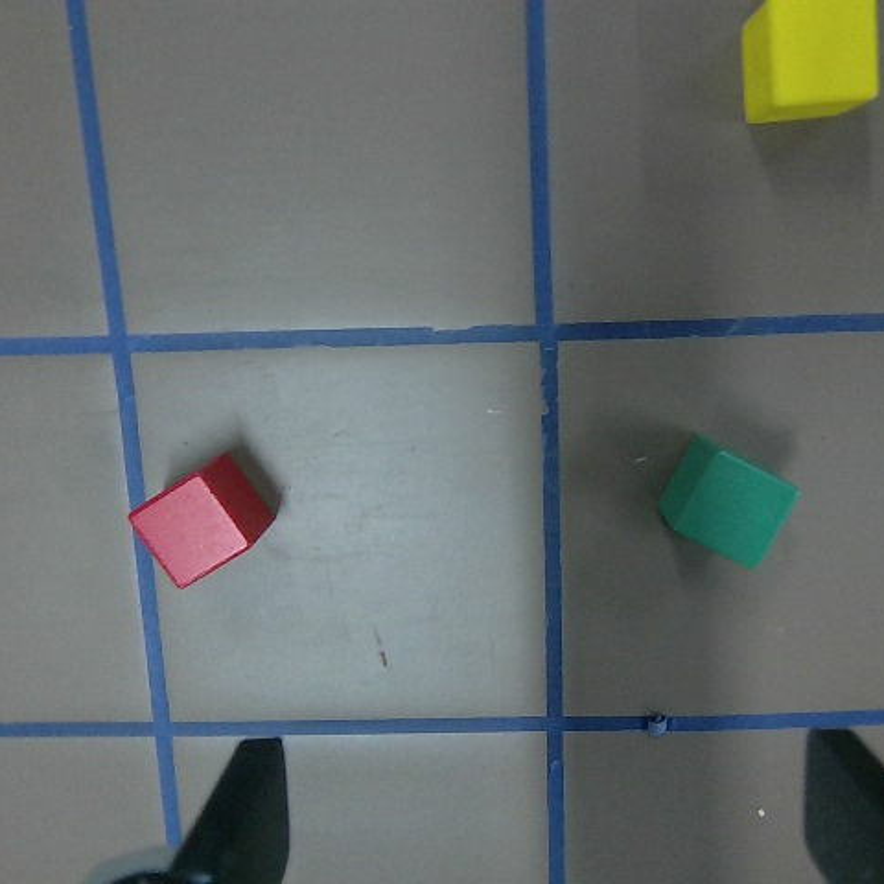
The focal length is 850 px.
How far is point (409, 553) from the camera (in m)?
0.499
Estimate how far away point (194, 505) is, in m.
0.443
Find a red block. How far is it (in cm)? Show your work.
Location: (212, 516)
Edge pixels: (152, 554), (255, 488)
Apparent size = sqrt((255 - 152)^2 + (554 - 488)^2) = 122 px
Physical size: about 6.5 cm
Distance = focal length * physical size / apparent size = 850 * 6.5 / 122 = 45.3 cm
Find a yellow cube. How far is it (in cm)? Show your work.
Location: (809, 50)
Edge pixels: (743, 61), (877, 61)
Apparent size = 877 - 743 = 134 px
Physical size: about 6.4 cm
Distance = focal length * physical size / apparent size = 850 * 6.4 / 134 = 40.6 cm
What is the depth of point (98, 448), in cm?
49.0
